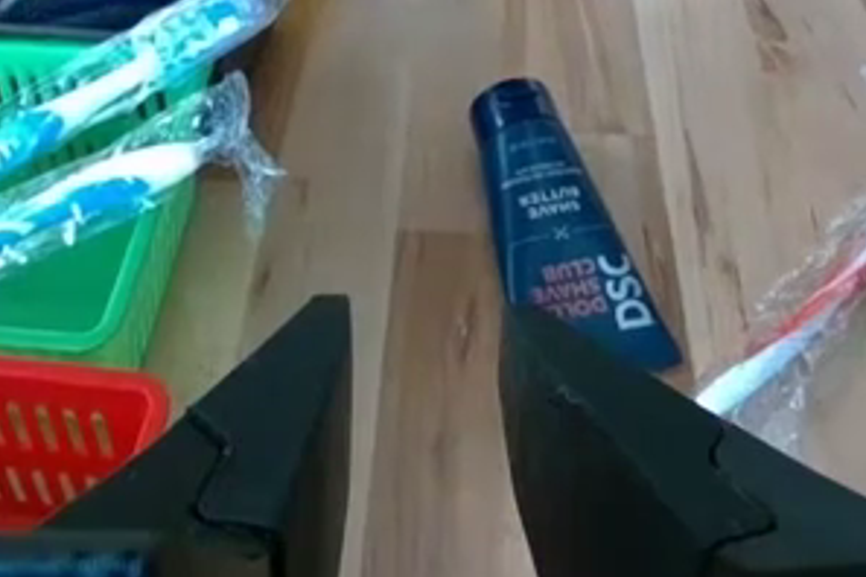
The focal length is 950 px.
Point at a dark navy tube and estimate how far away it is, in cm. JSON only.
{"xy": [564, 263], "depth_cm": 27.7}
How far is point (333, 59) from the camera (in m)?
0.37
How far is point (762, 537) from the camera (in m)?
0.06
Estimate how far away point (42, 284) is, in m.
0.30
